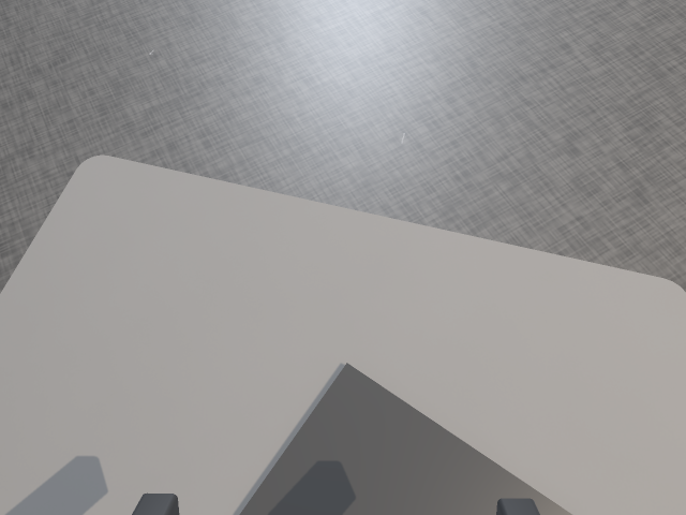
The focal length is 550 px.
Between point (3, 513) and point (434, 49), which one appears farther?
point (434, 49)

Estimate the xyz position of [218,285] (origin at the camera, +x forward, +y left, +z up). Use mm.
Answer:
(211, 48, -11)

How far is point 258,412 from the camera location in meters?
0.189

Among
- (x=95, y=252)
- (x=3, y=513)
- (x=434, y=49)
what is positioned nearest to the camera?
(x=3, y=513)

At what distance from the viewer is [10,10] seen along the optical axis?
0.291m

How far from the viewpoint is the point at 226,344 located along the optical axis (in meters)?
0.200

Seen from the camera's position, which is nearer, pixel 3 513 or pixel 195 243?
pixel 3 513

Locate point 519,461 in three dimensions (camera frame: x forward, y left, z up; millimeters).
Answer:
(178, -58, -67)

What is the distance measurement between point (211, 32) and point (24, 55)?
0.311 ft

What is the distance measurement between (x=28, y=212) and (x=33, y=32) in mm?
113

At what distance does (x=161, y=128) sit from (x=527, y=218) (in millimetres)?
166

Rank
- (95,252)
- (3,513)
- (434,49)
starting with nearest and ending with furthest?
(3,513) → (95,252) → (434,49)

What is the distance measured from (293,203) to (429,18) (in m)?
0.128

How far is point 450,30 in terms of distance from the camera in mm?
272

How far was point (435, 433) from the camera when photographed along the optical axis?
0.590 feet

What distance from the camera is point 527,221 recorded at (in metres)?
0.221

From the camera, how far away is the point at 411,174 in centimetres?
23.3

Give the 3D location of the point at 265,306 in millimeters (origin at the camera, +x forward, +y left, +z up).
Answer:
(207, 29, -18)

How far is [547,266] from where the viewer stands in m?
0.210

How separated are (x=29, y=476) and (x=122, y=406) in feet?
0.117

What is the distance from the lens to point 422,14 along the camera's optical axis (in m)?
0.278

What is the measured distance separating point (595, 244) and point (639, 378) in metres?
0.054

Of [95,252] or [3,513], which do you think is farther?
[95,252]
